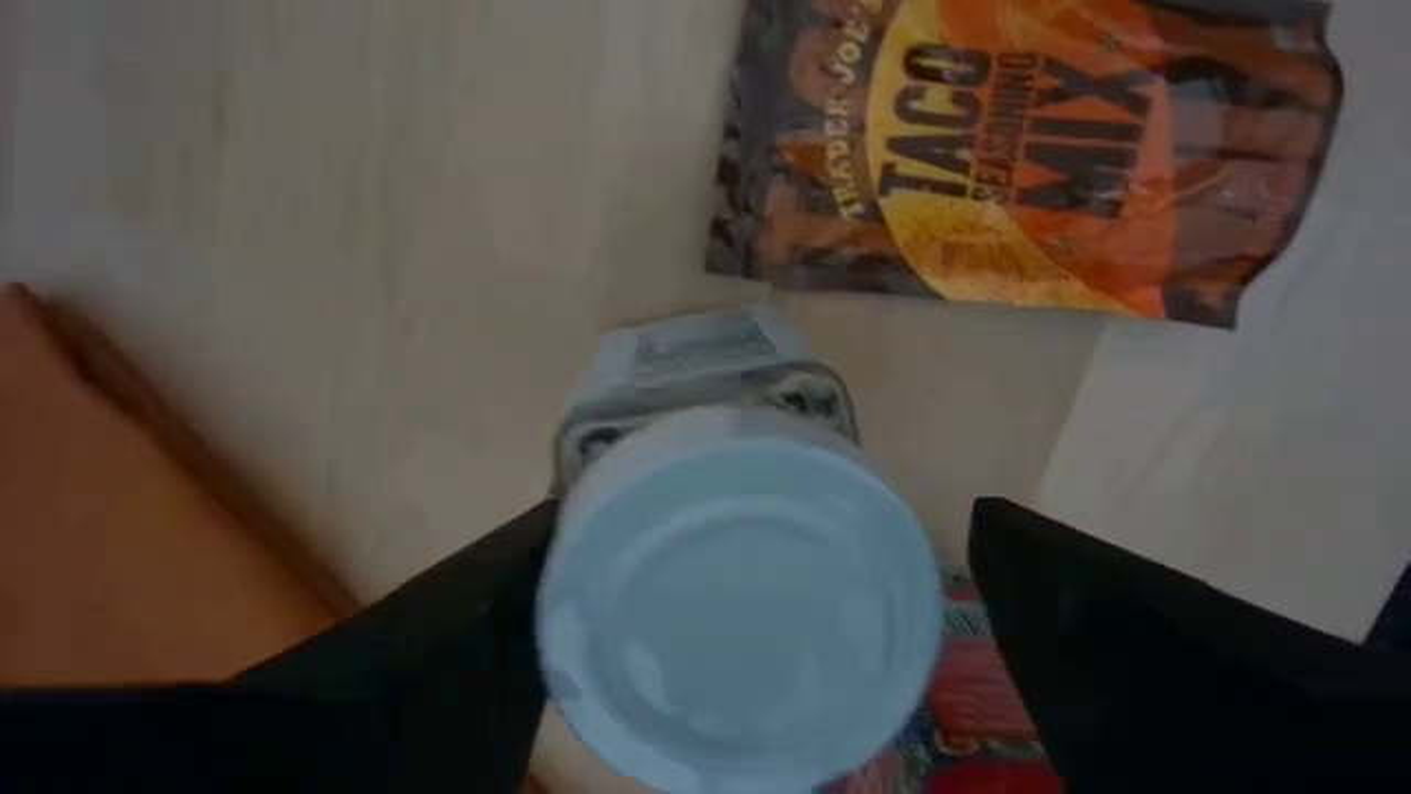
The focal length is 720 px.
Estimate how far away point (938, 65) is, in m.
0.158
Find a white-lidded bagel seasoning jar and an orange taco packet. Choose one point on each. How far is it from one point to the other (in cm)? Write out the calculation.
White-lidded bagel seasoning jar: pixel (739, 607), depth ≈ 7.5 cm
Orange taco packet: pixel (1037, 144), depth ≈ 15.5 cm
Difference across the image ≈ 10.4 cm
Depth difference = 15.5 − 7.5 = 8.0 cm
Distance = √(difference across the image² + depth difference²) = √(10.4² + 8.0²) = 13.1 cm
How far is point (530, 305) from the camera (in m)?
0.171
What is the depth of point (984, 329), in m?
0.179
